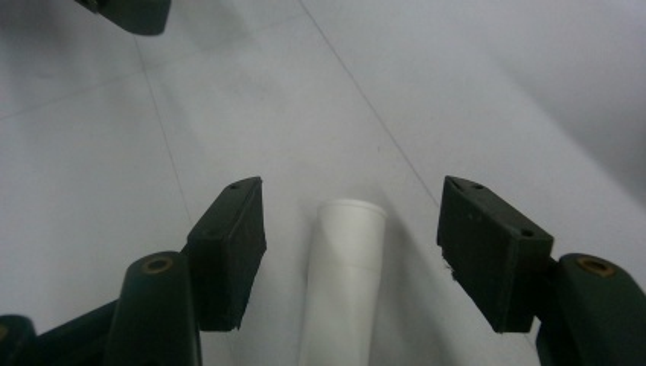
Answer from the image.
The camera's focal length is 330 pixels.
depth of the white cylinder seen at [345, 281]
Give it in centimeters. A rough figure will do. around 11 cm
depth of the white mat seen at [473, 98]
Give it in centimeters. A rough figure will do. around 15 cm
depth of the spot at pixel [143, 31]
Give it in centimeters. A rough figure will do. around 12 cm
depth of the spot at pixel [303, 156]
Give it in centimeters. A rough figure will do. around 14 cm
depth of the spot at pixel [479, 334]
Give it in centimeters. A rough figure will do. around 11 cm
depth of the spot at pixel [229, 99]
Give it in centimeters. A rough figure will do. around 16 cm
